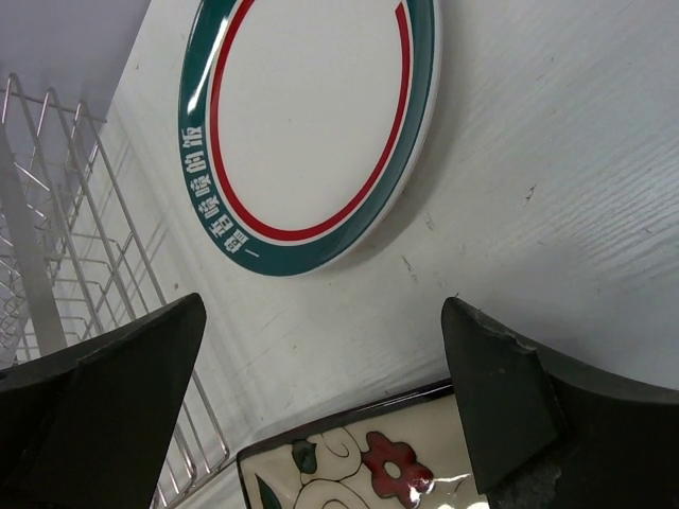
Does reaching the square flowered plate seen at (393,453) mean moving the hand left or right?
It's right for the square flowered plate seen at (393,453).

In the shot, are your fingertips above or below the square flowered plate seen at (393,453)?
The fingertips appear above the square flowered plate seen at (393,453) in the shot.

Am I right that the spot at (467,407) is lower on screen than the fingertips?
Yes.

